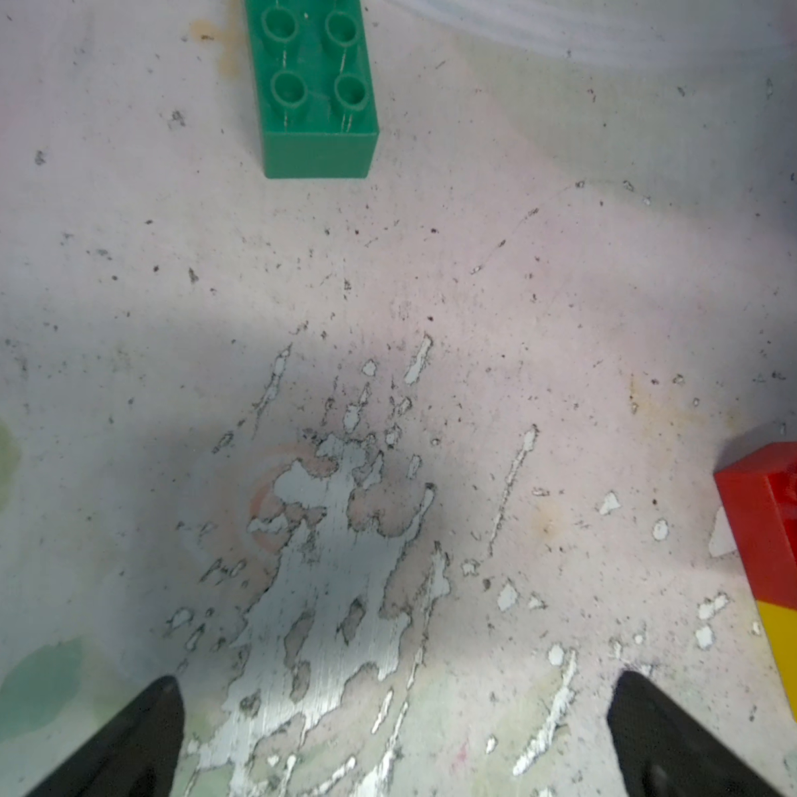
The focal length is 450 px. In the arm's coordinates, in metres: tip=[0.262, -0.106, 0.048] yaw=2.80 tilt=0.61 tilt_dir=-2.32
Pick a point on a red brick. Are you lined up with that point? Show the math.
Red brick: at (768, 525)
Spot straight below the gripper: (361, 619)
Error right in the picture ≈ 0.138 m
Error up in the picture ≈ 0.025 m
Picture right, in the arm's axes = (cos(yaw), sin(yaw)) = (cos(2.80), sin(2.80)) = (-0.942, 0.335)
Picture up, in the arm's axes = (-sin(yaw), cos(yaw)) = (-0.335, -0.942)
Move = error right × picture right + error up × picture up = 0.138 × (-0.942, 0.335) + 0.025 × (-0.335, -0.942) = (-0.138, 0.023) m
New position = tip + move = (0.262, -0.106) + (-0.138, 0.023) = (0.124, -0.083) m
Distance to move = √((-0.138)² + 0.023²) = 0.140 m
Lined up (within 0.02 m)? 0.140 ≥ 0.02, so no
